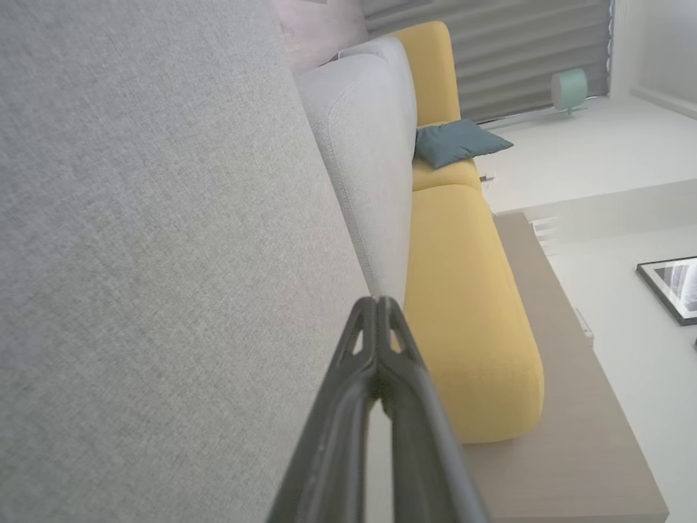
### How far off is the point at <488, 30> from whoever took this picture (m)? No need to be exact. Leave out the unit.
3.1

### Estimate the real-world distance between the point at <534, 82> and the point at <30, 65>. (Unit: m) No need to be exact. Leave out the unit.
4.0

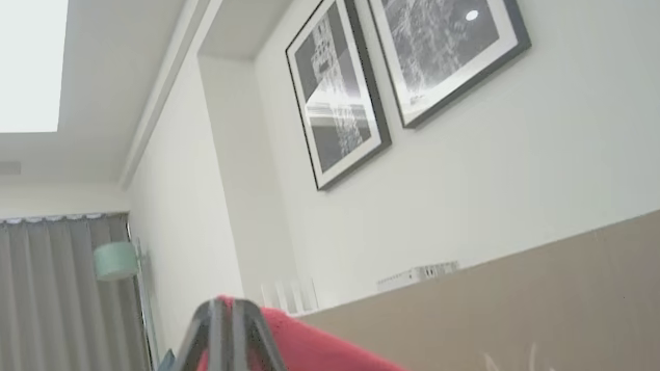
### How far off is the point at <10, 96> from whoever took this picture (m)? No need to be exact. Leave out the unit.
2.6

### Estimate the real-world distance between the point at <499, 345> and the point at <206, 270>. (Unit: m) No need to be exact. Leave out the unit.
1.7

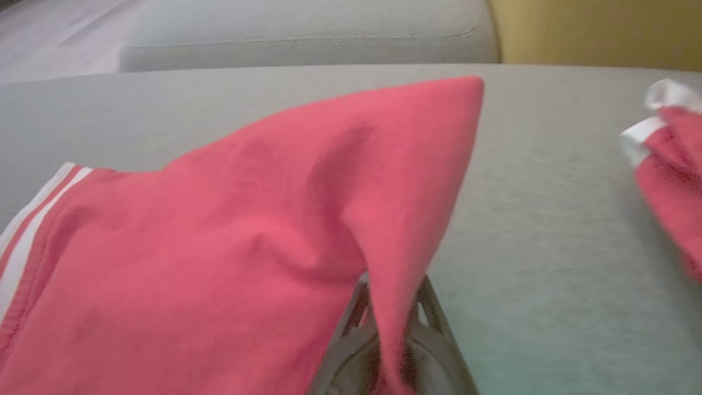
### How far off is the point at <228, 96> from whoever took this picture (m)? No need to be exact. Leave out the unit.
0.3

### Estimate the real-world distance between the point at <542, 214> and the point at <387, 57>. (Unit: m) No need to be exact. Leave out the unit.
0.4

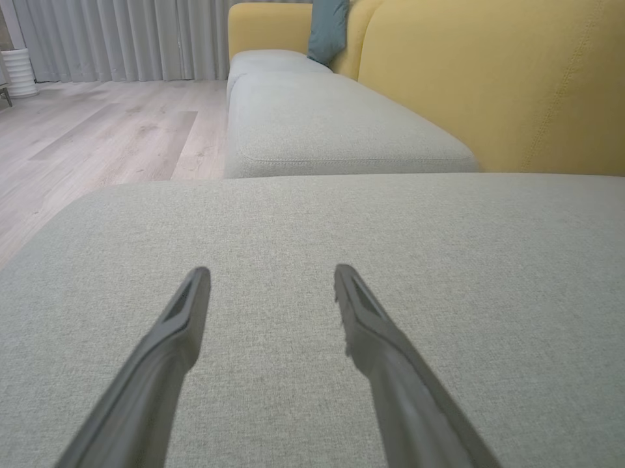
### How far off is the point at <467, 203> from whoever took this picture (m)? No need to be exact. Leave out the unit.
0.4

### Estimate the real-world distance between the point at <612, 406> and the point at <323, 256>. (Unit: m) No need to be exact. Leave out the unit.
0.2

